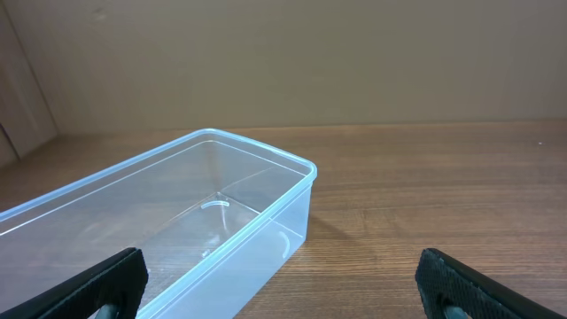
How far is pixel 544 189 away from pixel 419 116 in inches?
10.46

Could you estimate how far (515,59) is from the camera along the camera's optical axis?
1.806 feet

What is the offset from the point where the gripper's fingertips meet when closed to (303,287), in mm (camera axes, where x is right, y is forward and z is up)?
(19, 187, -91)

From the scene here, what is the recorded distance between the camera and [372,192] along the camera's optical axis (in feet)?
1.339

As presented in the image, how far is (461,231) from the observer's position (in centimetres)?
33.6

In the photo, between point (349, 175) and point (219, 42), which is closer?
point (349, 175)

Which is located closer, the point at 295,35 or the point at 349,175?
the point at 349,175

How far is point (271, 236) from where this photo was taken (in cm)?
25.9

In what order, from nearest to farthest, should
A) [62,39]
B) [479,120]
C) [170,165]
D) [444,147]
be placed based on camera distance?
[170,165], [444,147], [62,39], [479,120]

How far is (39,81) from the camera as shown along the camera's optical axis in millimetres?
590

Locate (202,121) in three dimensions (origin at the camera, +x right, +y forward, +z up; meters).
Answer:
(-0.180, 0.629, 0.085)

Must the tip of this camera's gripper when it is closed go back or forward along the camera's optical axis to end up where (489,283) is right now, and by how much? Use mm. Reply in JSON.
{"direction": "back", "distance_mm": 28}

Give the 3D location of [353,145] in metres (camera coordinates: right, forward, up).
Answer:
(0.128, 0.534, 0.028)

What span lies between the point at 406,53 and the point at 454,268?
55.9 cm

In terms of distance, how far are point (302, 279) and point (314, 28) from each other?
0.437 meters

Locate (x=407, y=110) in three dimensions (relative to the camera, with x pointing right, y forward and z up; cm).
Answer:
(26.1, 60.7, 10.7)

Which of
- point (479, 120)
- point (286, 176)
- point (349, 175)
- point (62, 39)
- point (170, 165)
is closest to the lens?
point (286, 176)

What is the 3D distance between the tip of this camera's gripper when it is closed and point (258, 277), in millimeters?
194

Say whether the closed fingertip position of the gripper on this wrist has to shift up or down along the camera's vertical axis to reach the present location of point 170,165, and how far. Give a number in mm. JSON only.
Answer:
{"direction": "up", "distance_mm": 28}

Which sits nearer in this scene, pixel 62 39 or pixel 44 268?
pixel 44 268

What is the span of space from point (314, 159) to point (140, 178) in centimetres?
27.6

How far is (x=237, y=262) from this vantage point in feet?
0.743

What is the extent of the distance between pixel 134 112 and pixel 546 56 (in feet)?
2.748

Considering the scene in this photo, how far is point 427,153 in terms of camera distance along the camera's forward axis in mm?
496

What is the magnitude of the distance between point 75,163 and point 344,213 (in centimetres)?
49.6

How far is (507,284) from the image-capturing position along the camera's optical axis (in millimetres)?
273

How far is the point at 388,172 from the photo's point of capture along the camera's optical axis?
1.481 feet
